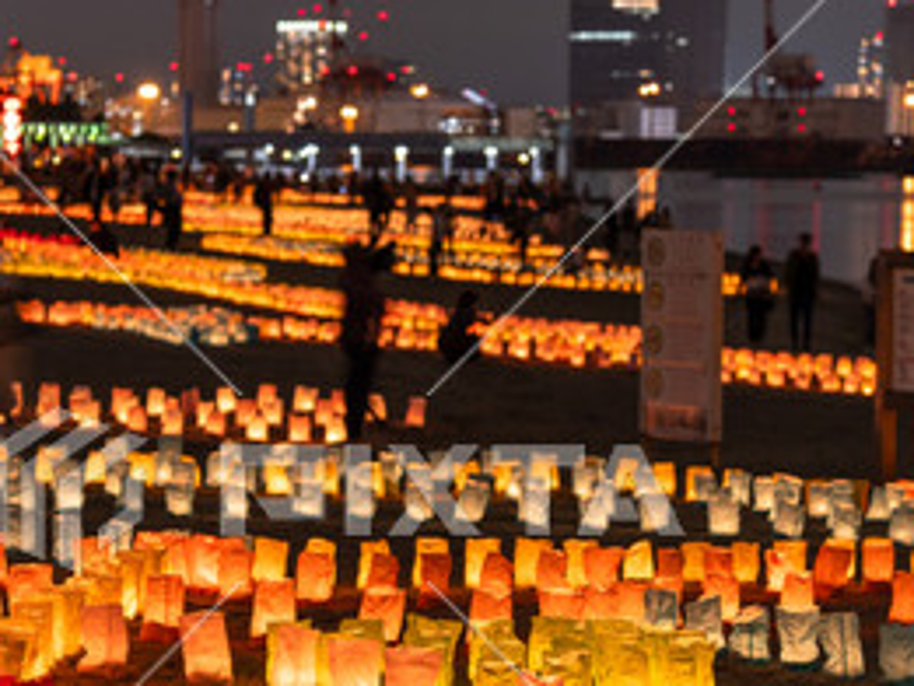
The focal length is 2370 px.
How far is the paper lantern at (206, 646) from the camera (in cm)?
993.0
